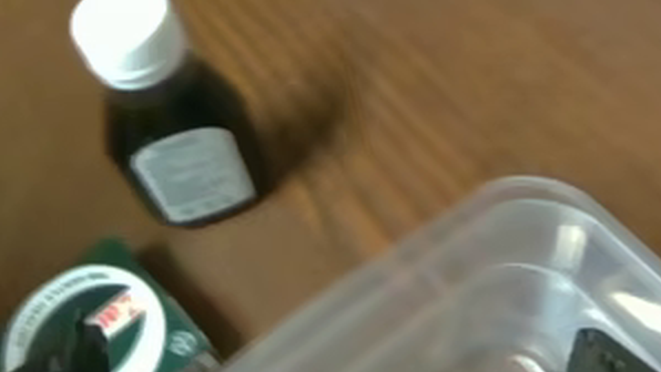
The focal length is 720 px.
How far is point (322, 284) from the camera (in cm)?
28.0
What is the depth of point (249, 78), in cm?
34.3
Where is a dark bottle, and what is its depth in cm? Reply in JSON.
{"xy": [182, 142], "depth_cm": 24.8}
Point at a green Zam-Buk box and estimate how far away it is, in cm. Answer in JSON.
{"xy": [105, 293], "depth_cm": 25.7}
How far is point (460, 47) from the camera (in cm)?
34.1
